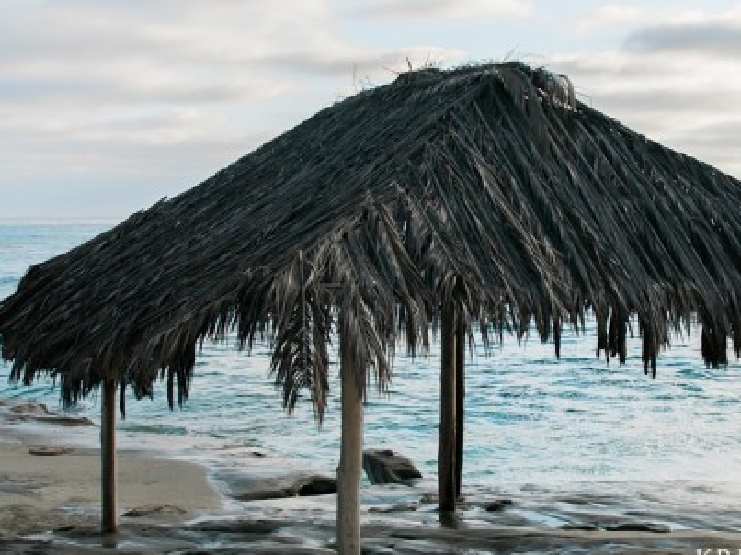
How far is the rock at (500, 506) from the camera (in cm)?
1010.9
